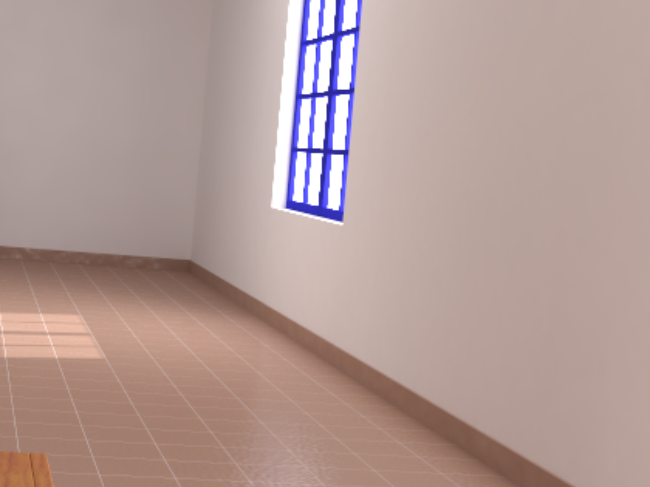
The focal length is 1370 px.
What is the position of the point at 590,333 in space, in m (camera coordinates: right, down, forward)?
(0.80, 0.27, 4.29)

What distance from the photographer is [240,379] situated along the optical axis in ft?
20.7

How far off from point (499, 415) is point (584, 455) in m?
0.68

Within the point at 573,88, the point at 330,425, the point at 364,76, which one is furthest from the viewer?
the point at 364,76

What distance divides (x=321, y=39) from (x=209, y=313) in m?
1.91

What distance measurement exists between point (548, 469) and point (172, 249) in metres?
7.41

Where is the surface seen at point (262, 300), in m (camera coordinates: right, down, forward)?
(-0.40, 0.36, 8.80)

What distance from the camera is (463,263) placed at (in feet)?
17.6

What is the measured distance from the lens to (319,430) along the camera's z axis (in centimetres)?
530

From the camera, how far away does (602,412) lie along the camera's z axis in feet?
13.7

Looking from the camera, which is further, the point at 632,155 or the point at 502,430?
the point at 502,430

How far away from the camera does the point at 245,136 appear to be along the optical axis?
9.74 m

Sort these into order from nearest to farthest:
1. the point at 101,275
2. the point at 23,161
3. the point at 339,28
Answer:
the point at 339,28 → the point at 101,275 → the point at 23,161

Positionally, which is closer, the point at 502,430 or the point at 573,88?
the point at 573,88

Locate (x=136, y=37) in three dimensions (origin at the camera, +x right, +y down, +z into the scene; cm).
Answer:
(-158, -173, 1141)

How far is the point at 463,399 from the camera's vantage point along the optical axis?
5283mm

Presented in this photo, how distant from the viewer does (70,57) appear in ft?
37.0

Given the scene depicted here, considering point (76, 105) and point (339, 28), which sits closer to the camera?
point (339, 28)

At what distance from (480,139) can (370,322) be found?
149 centimetres

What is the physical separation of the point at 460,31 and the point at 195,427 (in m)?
1.91

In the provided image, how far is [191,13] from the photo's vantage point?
11507 mm

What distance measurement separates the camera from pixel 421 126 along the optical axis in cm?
597

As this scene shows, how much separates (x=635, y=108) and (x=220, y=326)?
174 inches
